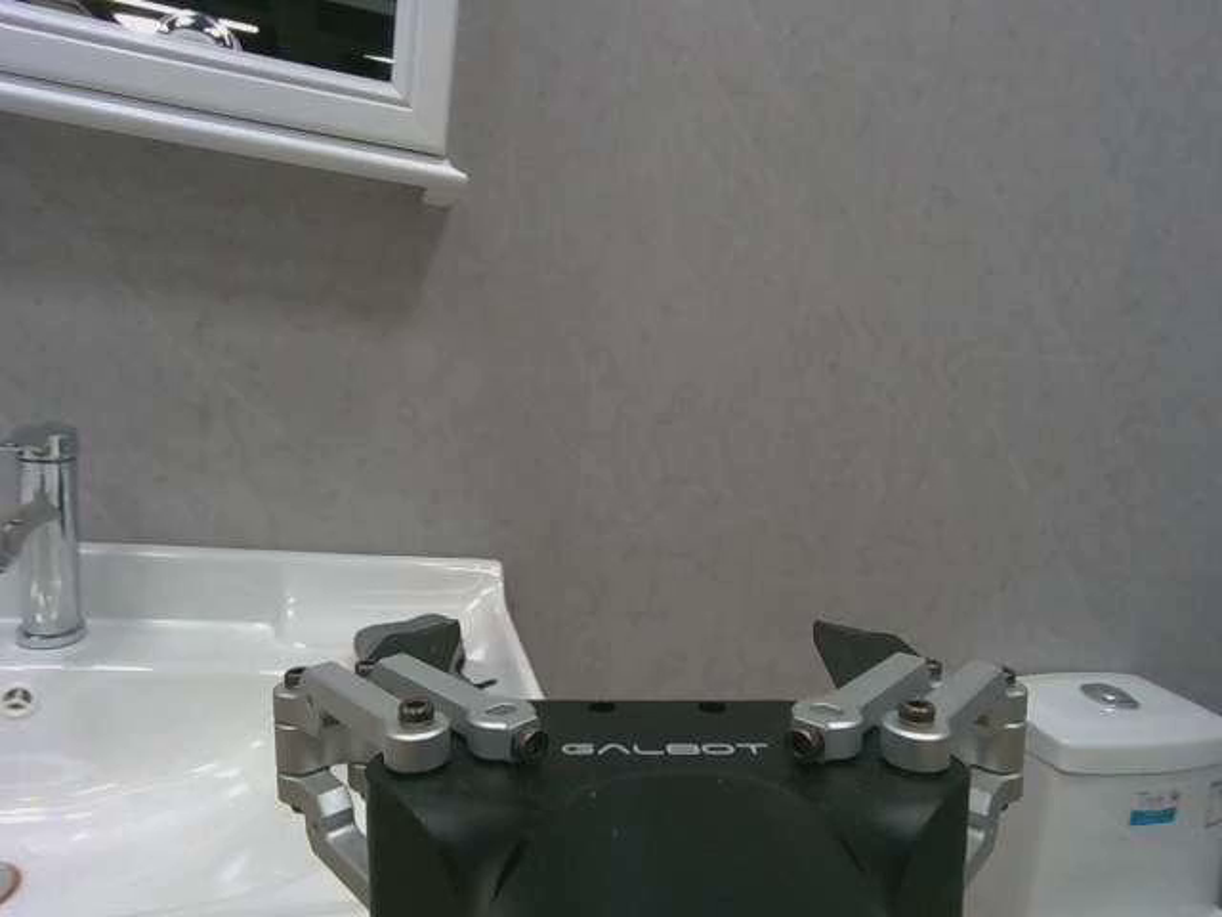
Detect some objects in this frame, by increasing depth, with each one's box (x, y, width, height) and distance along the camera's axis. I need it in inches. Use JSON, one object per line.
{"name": "chrome faucet", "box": [0, 424, 86, 226], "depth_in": 24.5}
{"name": "white ceramic sink", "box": [0, 544, 540, 373], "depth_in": 24.6}
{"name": "white toilet", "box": [966, 674, 256, 243], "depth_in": 36.3}

